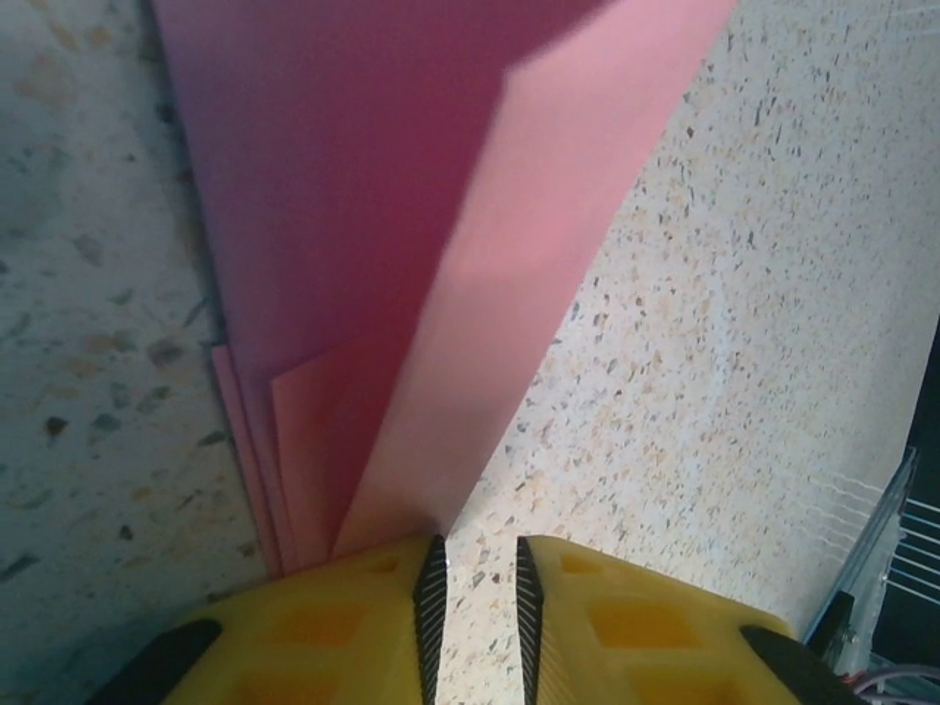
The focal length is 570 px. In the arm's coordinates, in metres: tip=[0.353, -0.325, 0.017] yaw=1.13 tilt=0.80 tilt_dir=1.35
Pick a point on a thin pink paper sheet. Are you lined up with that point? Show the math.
Thin pink paper sheet: pixel (360, 204)
Where the gripper would land if it went straight down: (447, 542)
Offset right in the picture ≈ -0.021 m
Offset up in the picture ≈ 0.058 m
Picture right, in the arm's axes = (cos(yaw), sin(yaw)) = (cos(1.13), sin(1.13)) = (0.427, 0.904)
Picture up, in the arm's axes = (-sin(yaw), cos(yaw)) = (-0.904, 0.427)
Move = offset right * picture right + offset up * picture up = -0.021 * (0.427, 0.904) + 0.058 * (-0.904, 0.427) = (-0.061, 0.006) m
New position = tip + move = (0.353, -0.325) + (-0.061, 0.006) = (0.292, -0.319) m
Distance to move = sqrt((-0.061)^2 + 0.006^2) = 0.061 m
Lined up (within 0.02 m)? 0.061 >= 0.02, so no
